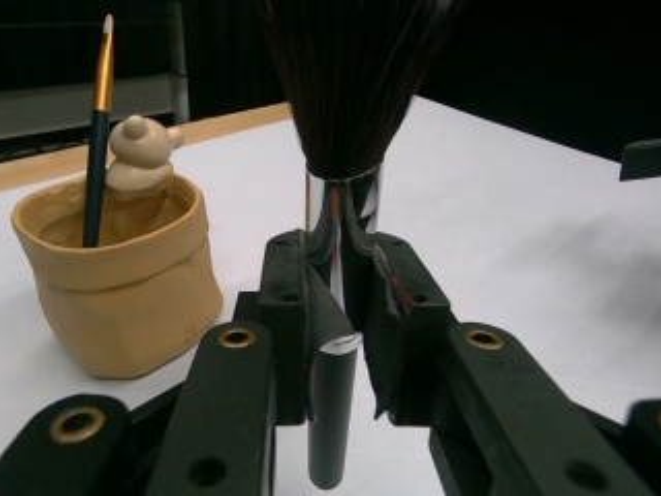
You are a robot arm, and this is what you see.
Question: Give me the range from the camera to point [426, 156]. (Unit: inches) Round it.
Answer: 19in

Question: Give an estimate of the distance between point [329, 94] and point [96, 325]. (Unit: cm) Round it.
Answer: 15cm

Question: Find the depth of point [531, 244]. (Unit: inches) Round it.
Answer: 14in

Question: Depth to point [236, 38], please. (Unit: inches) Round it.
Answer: 83in

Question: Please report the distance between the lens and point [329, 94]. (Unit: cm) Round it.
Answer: 7cm

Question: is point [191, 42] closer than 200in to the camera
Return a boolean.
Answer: true

